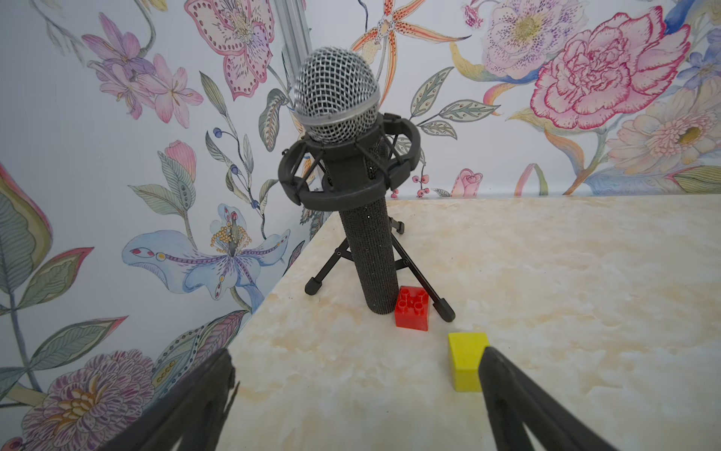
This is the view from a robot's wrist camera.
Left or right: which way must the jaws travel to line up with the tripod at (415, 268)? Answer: Right.
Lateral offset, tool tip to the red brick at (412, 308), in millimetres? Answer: Right: 55 mm.
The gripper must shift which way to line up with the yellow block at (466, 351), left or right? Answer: Right.
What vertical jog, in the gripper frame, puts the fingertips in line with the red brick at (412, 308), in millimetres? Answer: Down: 101 mm.
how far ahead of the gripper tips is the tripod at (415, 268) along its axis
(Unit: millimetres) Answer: About 150 mm.
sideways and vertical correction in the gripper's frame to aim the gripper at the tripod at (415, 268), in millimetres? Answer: Right: 60 mm / down: 73 mm.
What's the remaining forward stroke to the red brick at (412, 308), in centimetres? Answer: About 12.6 cm.
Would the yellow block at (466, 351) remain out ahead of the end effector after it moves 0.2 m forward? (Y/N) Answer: N.
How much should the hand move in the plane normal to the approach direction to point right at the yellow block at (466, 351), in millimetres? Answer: Right: 84 mm / down: 85 mm.
